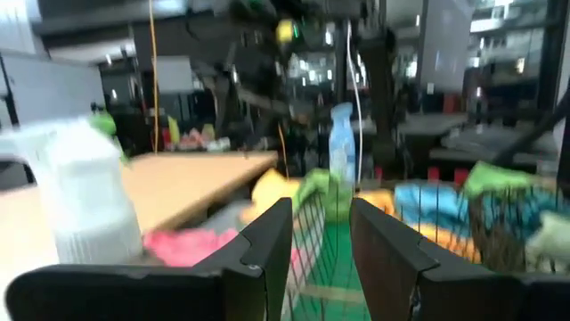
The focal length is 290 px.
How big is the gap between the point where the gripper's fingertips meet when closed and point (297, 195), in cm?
54.4

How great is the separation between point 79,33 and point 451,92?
14.081 feet

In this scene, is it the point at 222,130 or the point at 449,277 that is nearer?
the point at 449,277

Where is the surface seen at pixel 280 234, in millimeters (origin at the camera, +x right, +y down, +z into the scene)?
(-2, 19, 76)

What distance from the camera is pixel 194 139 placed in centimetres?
257.9

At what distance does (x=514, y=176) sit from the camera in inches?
20.63

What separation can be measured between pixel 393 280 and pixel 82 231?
116mm

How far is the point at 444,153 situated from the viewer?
99.8 centimetres

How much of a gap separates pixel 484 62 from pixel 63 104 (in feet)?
15.949

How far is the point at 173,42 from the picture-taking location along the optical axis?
3455 millimetres

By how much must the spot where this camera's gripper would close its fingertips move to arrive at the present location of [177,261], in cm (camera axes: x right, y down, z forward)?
(-14.1, 9.8, 23.3)

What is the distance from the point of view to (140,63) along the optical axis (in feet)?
11.703

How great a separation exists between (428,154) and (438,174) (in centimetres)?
7.8

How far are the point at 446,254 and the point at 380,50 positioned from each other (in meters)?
0.624

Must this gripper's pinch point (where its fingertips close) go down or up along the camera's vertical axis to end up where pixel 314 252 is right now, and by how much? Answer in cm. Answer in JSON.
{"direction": "down", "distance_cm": 13.3}

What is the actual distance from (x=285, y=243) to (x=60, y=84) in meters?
4.342

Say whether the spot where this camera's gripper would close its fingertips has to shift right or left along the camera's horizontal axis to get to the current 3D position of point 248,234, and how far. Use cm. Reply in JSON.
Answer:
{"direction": "left", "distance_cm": 2.0}

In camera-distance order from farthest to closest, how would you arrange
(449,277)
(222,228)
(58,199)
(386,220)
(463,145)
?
(463,145), (222,228), (58,199), (386,220), (449,277)

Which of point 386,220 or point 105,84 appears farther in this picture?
point 105,84

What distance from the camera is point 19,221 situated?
0.668 metres

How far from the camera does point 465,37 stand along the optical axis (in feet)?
4.044

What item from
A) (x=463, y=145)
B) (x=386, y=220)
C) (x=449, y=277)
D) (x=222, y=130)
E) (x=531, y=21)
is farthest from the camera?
(x=531, y=21)

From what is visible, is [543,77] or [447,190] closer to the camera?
[447,190]

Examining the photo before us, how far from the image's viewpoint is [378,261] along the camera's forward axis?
7.8 centimetres

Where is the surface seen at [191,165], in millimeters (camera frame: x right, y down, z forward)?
(-409, 8, 1221)

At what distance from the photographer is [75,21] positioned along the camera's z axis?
3526mm

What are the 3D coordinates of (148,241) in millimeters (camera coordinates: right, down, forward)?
(-173, 96, 355)
